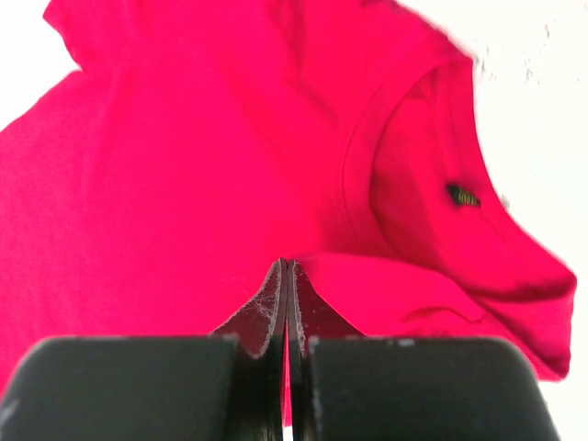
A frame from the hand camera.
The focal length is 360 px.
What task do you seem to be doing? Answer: I seem to be handling a piece of clothing laid out on a surface, perhaps to flatten or fold it.
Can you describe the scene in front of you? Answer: A bright red piece of clothing, which looks like a T-shirt, is spread on a white surface with some folds near its neckline. My dark gripper fingers are at the bottom of the view, with their tips over the fabric. A small dark label shows inside the neck opening.
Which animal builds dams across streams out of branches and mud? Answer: The beaver
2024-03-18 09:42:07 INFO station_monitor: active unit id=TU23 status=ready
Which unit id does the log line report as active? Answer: TU23
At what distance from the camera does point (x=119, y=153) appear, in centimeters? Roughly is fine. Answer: Close to 30 centimetres.
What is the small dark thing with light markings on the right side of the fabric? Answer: It looks like a clothing label or tag.
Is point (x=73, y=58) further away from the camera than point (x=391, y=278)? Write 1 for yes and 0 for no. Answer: 1
